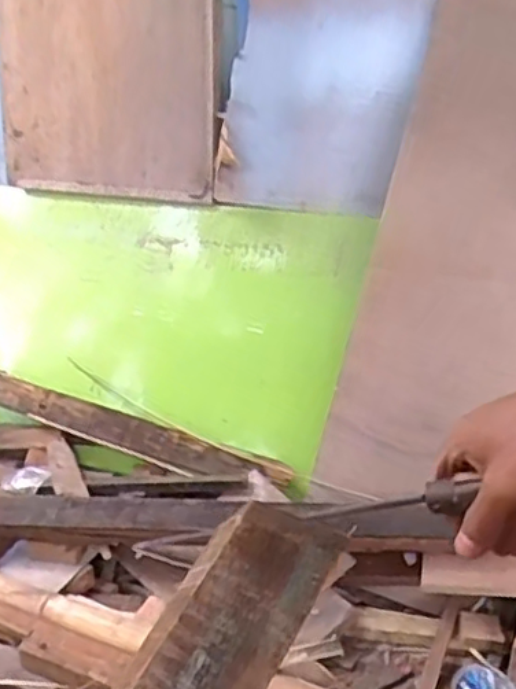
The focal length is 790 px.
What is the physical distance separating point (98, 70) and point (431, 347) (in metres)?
0.837

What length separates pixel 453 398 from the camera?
1301 millimetres

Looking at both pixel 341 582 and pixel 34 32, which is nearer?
pixel 341 582

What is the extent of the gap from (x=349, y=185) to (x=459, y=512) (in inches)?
43.58

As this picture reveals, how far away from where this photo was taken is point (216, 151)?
1.499 meters

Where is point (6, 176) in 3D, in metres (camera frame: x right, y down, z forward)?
(-0.547, -0.363, 1.785)

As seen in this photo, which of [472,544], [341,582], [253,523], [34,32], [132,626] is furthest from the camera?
[34,32]

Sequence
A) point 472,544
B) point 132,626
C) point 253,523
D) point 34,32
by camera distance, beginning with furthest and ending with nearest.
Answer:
point 34,32
point 132,626
point 472,544
point 253,523

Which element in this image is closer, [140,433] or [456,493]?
[456,493]

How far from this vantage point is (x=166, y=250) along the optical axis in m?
1.592

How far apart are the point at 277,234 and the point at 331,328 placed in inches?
8.36

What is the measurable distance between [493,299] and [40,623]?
86.4 centimetres

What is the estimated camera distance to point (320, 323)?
1.565m

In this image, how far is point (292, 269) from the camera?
1530 millimetres

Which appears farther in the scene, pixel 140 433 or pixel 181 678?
pixel 140 433

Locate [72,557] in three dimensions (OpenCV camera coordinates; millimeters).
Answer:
(-298, 343, 1261)

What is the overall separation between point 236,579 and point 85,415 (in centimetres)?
111.4

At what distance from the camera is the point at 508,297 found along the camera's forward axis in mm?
1323

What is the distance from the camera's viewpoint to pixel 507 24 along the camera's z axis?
122.7 cm

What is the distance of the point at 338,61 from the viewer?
4.424 feet

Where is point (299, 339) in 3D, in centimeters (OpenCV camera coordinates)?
(8.5, -0.8, 158.5)

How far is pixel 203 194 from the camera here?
1572 millimetres

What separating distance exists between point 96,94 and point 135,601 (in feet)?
3.178
